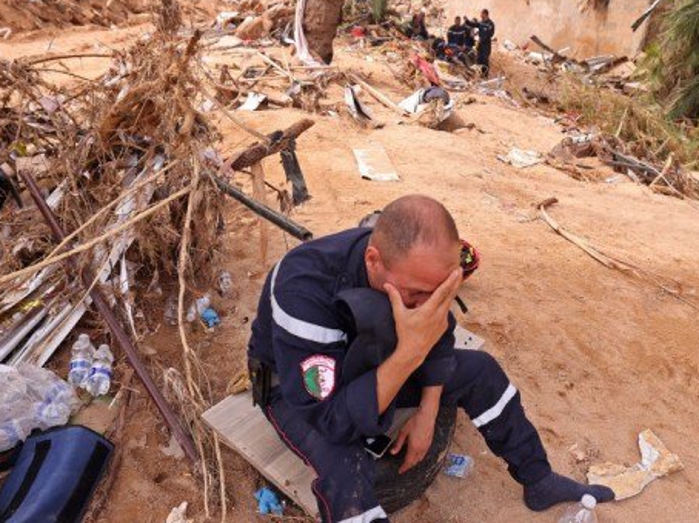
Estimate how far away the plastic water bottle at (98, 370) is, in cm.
277.9
